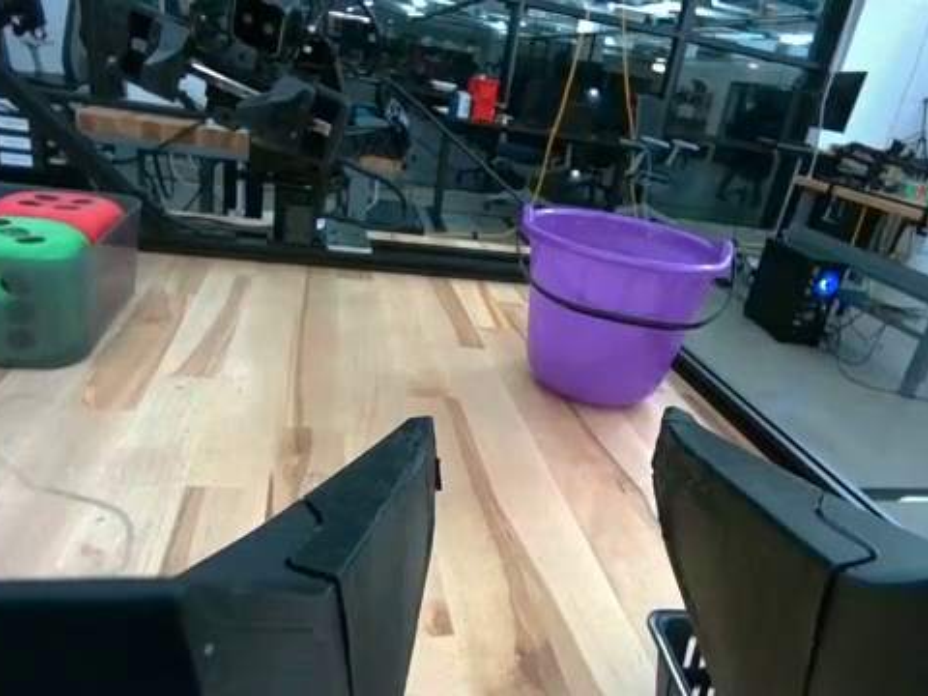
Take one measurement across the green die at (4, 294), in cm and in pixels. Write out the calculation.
True size ≈ 9.9 cm
Edges: (4, 217), (4, 362)
Apparent size = 362 - 217 = 145 px
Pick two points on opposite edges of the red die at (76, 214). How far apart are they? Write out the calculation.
True size ≈ 8.2 cm
Edges: (7, 196), (115, 224)
Apparent size = sqrt((115 - 7)^2 + (224 - 196)^2) = 112 px
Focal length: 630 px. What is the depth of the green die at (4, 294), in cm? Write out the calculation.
Distance from the camera = focal length * true size / apparent size = 630 * 9.9 / 145 = 43.0 cm
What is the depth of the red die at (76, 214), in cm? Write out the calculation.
Distance from the camera = focal length * true size / apparent size = 630 * 8.2 / 112 = 46.1 cm
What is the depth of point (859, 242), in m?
3.479
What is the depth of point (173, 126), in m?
1.500
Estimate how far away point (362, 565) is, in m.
0.065
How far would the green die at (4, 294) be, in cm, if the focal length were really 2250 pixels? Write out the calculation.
Distance from the camera = focal length * true size / apparent size = 2250 * 9.9 / 145 = 153.6 cm
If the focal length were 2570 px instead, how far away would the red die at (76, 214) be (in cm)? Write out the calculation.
Distance from the camera = focal length * true size / apparent size = 2570 * 8.2 / 112 = 188.2 cm
